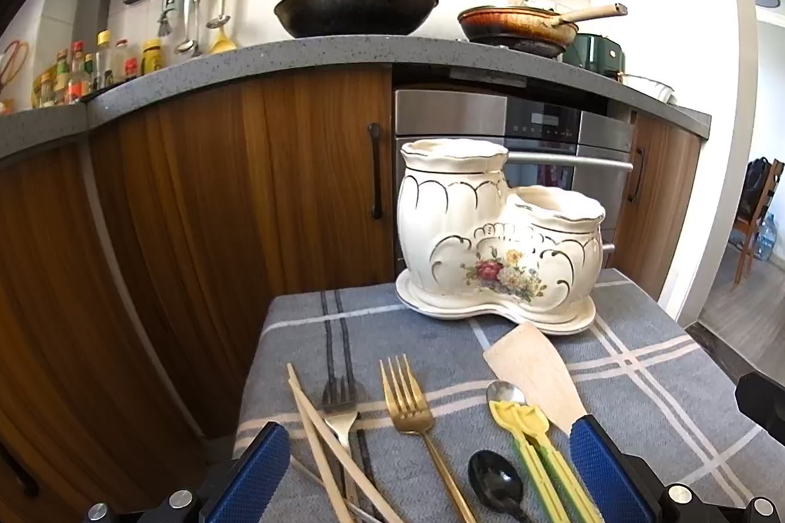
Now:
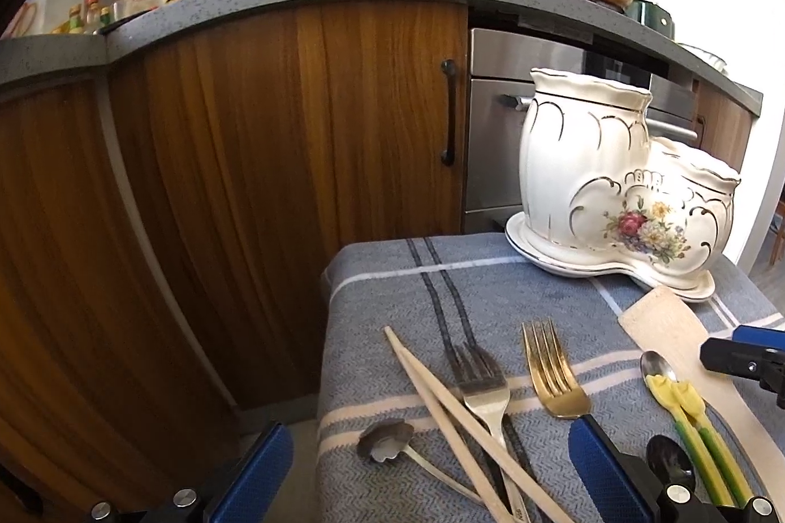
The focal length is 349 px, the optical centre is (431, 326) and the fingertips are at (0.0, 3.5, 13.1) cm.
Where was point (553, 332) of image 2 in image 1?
[407, 367]
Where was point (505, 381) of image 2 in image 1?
[357, 405]
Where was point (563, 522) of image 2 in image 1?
[386, 511]
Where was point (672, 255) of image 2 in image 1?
[531, 294]
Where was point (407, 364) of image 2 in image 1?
[295, 391]
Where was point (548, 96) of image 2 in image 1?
[410, 171]
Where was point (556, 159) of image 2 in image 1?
[415, 224]
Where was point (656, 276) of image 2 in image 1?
[523, 313]
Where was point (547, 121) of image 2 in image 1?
[408, 192]
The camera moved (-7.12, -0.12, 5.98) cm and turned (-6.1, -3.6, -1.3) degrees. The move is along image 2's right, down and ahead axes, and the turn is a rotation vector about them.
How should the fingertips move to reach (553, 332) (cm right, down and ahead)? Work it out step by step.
Match in image 1: (407, 367)
Lens distortion: small
Without the rotation = (407, 367) rotated by (6.1, 3.6, 1.3) degrees = (429, 329)
Shift in x = 429 - 553 = -124 px
Pixels from centre = 429 - 431 = -2 px
Depth = (focal length * move right - pixels from centre * move ahead) / shift = (349 * (-7.12) - (-2) * 5.98) / (-124) = (-2484.88 - (-11.96)) / (-124) = -2472.92 / (-124) = 19.9 cm
Right of the camera ≈ 7.3 cm
Down from the camera ≈ 0.4 cm
From the fingertips = (right, down, depth) - fingertips = (7.3, 0.4, 19.9) - (0.0, 3.5, 13.1) = (7.3, -3.1, 6.8) cm
Would the fingertips close on that exact spot? no
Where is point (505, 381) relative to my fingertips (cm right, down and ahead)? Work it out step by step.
Match in image 1: (357, 405)
Lens distortion: small
Without the rotation = (357, 405) rotated by (6.1, 3.6, 1.3) degrees = (379, 365)
Shift in x = 379 - 505 = -126 px
Pixels from centre = 379 - 431 = -52 px
Depth = (focal length * move right - pixels from centre * move ahead) / shift = (349 * (-7.12) - (-52) * 5.98) / (-126) = (-2484.88 - (-310.96)) / (-126) = -2173.92 / (-126) = 17.3 cm
Right of the camera ≈ 3.8 cm
Down from the camera ≈ 2.8 cm
From the fingertips = (right, down, depth) - fingertips = (3.8, 2.8, 17.3) - (0.0, 3.5, 13.1) = (3.8, -0.7, 4.2) cm
Would the fingertips close on that exact spot? no
